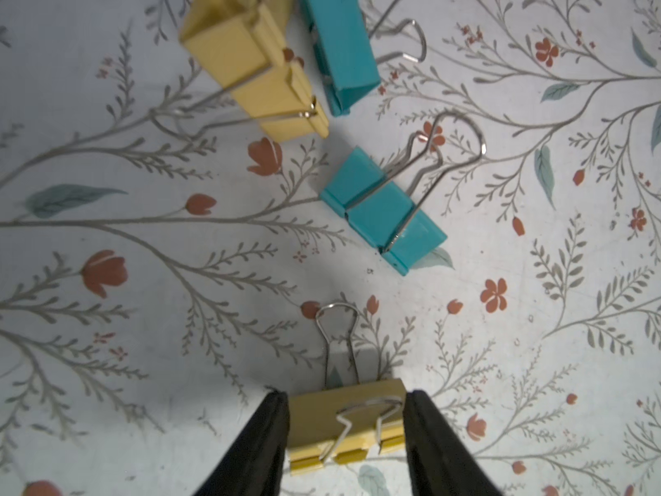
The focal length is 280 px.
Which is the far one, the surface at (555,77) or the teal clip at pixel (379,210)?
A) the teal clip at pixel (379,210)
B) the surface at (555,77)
B
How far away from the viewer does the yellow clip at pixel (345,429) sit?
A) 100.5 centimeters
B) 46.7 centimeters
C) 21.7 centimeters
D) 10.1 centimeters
D
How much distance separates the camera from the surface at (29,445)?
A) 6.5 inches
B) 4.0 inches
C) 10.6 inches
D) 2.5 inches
B
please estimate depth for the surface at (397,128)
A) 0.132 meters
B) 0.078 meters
A
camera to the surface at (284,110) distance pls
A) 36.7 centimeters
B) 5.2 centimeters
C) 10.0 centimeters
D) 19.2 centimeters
C
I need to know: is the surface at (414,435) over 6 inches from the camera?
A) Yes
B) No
B
